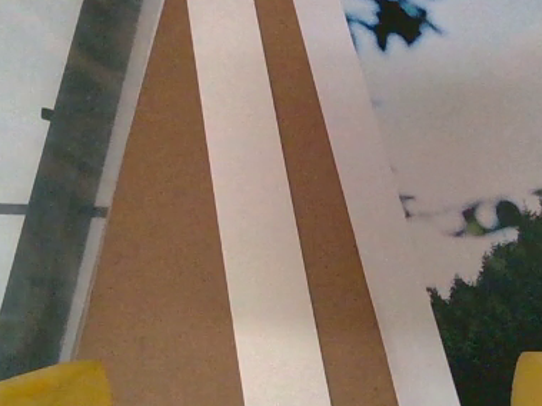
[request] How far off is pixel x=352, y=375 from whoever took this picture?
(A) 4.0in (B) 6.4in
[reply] B
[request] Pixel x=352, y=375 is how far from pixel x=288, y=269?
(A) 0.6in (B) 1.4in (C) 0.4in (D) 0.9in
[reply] B
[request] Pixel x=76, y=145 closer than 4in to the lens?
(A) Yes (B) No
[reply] B
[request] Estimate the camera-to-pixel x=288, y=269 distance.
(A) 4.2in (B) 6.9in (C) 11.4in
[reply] B
